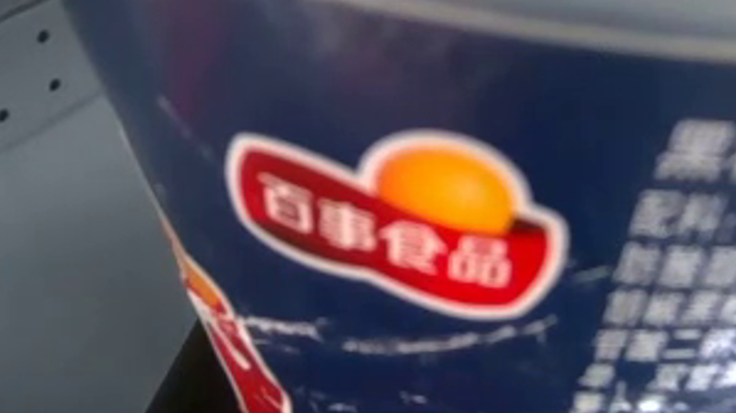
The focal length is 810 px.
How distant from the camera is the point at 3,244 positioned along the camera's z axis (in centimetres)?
34.6

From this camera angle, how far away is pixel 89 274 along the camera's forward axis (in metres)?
0.371

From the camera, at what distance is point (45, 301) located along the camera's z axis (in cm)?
36.1

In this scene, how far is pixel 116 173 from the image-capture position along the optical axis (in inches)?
14.99

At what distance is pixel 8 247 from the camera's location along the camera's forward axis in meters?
0.347

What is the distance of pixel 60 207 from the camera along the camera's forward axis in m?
0.362
